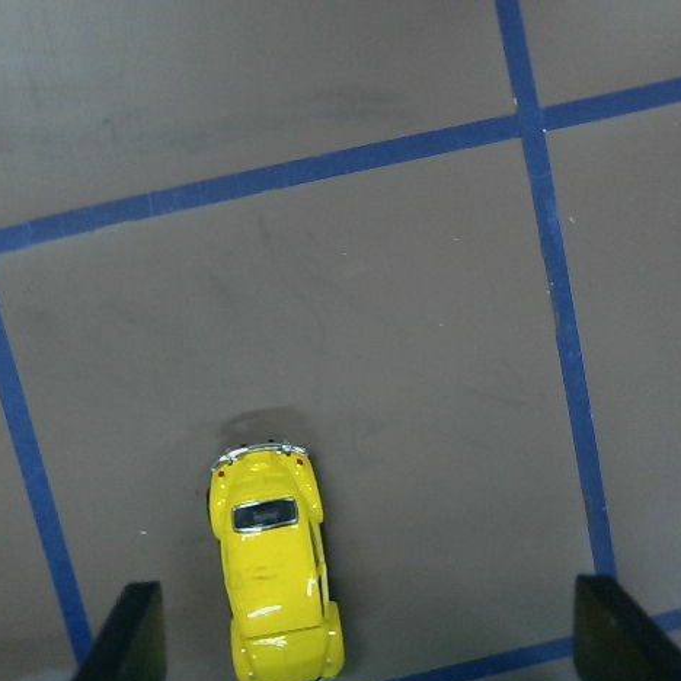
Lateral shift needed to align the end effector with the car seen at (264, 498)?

left 32 mm

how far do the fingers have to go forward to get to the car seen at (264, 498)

109 mm

